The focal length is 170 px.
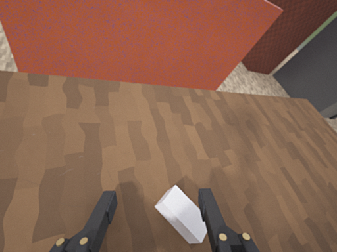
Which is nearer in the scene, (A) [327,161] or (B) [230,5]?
(A) [327,161]

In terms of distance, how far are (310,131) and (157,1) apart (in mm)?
525

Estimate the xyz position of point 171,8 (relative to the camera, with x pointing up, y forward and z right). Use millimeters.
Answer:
(341, 486, 9)

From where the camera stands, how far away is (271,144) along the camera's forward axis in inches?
12.57

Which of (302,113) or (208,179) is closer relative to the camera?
(208,179)

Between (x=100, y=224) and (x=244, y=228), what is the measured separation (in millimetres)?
168

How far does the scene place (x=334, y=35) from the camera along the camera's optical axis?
5.727 ft

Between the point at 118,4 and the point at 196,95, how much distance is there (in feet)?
1.132

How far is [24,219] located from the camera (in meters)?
0.132

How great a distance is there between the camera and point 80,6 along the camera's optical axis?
0.420 meters

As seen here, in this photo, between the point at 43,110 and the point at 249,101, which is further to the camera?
the point at 249,101

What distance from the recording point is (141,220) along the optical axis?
16.3 centimetres

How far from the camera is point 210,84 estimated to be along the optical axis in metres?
0.846

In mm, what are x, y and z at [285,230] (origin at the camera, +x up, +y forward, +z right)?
(-139, 221, 154)

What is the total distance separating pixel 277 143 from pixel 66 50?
605 millimetres

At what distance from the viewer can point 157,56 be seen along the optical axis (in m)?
0.612

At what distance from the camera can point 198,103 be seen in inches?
11.87
